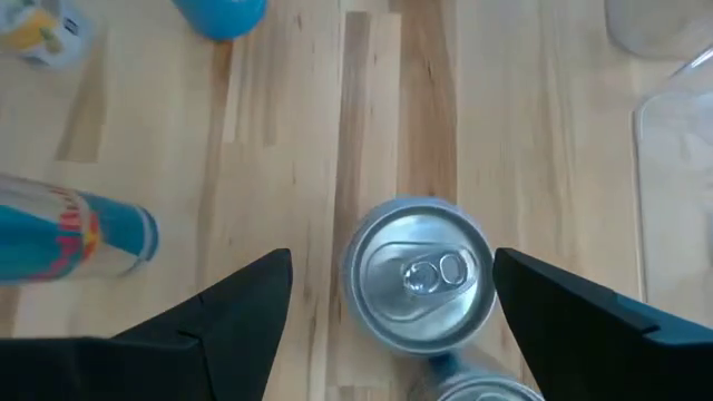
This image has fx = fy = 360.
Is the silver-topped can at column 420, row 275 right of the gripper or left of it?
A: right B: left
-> A
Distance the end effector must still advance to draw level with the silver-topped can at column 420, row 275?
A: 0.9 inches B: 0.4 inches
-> A
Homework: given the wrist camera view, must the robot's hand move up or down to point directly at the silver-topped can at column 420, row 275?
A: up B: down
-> B
